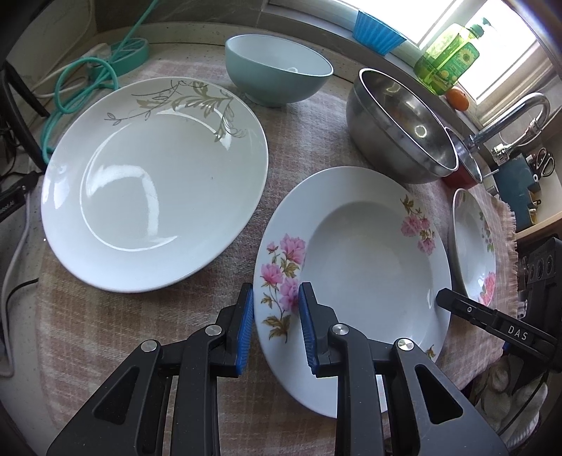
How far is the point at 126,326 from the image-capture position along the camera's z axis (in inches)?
4.30

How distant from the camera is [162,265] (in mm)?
111

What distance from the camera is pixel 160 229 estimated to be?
0.134 m

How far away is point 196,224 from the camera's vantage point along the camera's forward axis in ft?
0.451

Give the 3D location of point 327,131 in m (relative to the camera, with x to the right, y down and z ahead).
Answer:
(0.054, -0.111, 0.211)

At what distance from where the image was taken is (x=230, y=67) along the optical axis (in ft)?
0.488

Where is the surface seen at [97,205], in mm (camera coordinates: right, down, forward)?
(-139, -22, 123)

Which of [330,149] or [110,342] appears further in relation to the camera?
[330,149]

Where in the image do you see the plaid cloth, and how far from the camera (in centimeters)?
[140, 333], 11.1 centimeters

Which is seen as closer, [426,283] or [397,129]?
[397,129]

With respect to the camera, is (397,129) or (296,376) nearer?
(296,376)

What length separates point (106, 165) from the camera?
13.1cm

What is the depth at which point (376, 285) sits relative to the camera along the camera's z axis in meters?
0.161

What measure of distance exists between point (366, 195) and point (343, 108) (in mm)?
154

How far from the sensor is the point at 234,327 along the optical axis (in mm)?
82

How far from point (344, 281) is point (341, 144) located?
0.144 m

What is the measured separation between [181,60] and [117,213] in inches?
8.67

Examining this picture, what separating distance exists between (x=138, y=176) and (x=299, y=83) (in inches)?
5.94
